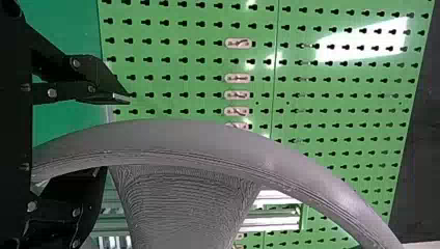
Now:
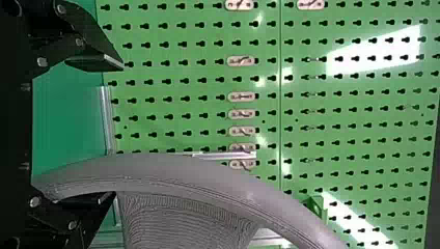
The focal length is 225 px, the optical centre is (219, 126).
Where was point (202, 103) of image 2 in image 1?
[200, 82]
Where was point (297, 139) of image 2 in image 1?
[287, 121]
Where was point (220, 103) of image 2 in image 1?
[217, 83]
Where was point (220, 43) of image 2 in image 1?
[220, 24]
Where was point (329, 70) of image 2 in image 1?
[321, 56]
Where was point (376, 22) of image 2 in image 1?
[367, 13]
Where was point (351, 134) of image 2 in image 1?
[336, 118]
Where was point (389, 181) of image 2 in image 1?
[366, 161]
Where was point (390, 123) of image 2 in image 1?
[371, 110]
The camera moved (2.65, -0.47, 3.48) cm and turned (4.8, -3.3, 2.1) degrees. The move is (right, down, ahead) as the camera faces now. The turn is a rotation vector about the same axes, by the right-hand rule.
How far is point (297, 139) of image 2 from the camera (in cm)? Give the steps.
Match in image 1: (287, 121)
Lens distortion: small
Without the rotation = (287, 121) rotated by (-4.8, 3.3, -2.1) degrees = (302, 137)
Disparity in x = 302 - 297 = 5 px, too small to triangulate
Depth ≈ 67.3 cm
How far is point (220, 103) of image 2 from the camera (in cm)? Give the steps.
Match in image 1: (217, 83)
Lens distortion: small
Without the rotation = (217, 83) rotated by (-4.8, 3.3, -2.1) degrees = (229, 102)
Disparity in x = 229 - 220 = 9 px, too small to triangulate
Depth ≈ 64.4 cm
